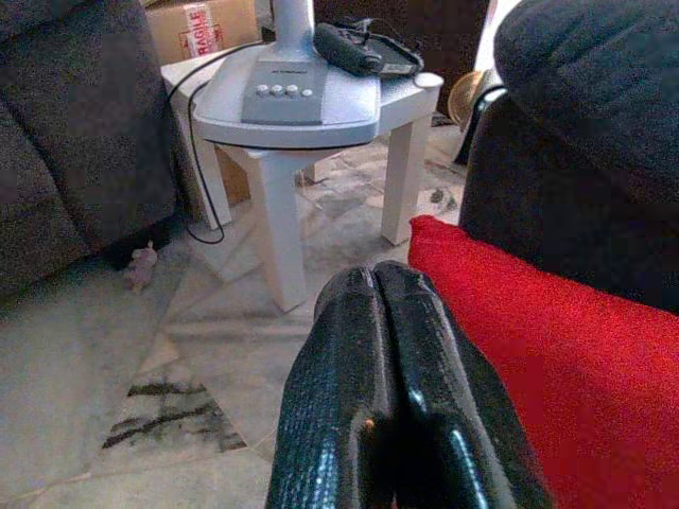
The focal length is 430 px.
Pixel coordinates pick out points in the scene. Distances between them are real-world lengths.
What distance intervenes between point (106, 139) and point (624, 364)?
0.702 meters

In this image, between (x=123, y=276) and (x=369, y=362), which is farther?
(x=123, y=276)

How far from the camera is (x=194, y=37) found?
74.3cm

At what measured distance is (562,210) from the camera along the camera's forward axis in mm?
334

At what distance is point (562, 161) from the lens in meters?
0.309

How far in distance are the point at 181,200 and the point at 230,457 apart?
0.519m

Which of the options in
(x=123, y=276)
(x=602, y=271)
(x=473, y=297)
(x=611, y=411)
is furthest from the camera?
(x=123, y=276)

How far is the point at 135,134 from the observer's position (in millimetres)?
674

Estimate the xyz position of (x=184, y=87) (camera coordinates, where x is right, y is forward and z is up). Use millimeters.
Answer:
(-240, 639, 252)

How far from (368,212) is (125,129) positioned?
19.32 inches

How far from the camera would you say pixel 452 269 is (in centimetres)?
30.0

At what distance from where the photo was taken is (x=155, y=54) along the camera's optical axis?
0.651 meters

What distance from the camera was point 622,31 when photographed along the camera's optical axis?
250mm

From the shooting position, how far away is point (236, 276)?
81.8 centimetres

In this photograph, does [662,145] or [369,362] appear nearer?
[369,362]

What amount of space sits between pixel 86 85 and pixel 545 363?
661 millimetres

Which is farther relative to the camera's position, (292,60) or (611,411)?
(292,60)

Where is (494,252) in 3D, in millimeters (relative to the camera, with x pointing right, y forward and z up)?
(107, 304, 2)

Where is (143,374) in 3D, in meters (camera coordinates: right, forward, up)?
(-0.324, 0.690, -0.193)

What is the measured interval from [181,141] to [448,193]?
573 millimetres

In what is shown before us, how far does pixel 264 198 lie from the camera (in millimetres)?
573

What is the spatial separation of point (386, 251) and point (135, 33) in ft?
1.828

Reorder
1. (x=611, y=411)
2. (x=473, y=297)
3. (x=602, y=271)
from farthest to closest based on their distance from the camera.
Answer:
1. (x=602, y=271)
2. (x=473, y=297)
3. (x=611, y=411)
